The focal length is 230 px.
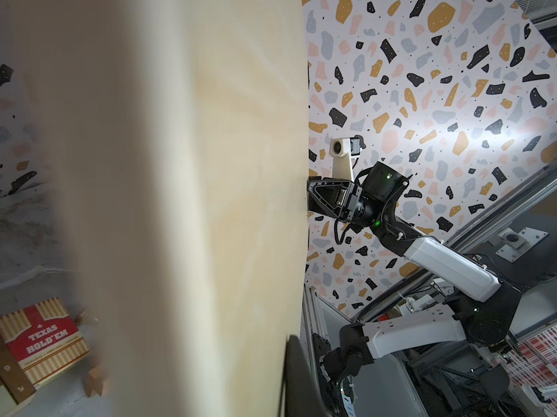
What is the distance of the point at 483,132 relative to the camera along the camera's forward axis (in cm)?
73.4

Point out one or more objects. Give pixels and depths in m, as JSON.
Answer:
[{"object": "red card box", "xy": [42, 341], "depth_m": 0.255}]

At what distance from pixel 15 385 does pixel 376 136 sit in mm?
845

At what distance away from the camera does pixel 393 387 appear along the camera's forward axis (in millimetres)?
824

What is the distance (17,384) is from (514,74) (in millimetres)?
1125

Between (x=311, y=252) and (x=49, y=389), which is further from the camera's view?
(x=311, y=252)

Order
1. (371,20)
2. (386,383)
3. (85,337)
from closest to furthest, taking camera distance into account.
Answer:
(85,337) → (371,20) → (386,383)

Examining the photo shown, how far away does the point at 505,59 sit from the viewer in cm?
67.4

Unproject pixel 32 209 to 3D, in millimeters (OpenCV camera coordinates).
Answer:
(-423, 1, 370)

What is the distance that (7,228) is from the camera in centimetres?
32.5

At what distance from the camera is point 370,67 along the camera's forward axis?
2.190ft

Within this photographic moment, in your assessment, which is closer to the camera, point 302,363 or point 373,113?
point 302,363

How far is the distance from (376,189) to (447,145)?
17.16 inches

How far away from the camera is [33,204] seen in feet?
1.236

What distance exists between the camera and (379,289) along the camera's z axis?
0.916 m

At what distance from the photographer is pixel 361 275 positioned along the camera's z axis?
89.3 centimetres

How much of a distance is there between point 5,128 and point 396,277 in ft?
3.538

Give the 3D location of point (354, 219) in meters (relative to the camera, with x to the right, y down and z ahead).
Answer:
(0.145, 0.021, 0.467)
